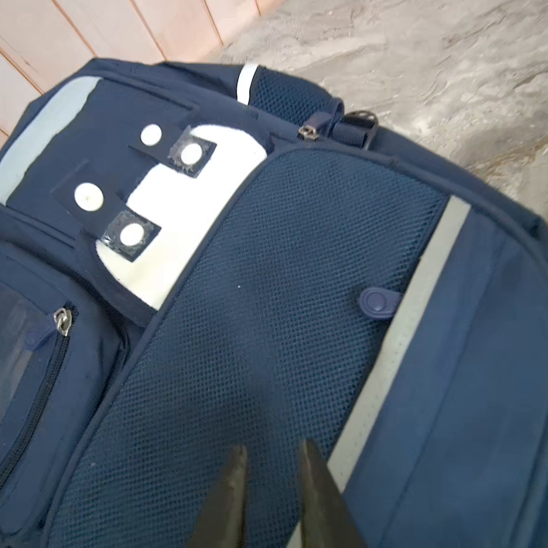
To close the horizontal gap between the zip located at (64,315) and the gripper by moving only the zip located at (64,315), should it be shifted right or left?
right

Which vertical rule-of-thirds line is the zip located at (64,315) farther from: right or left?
right

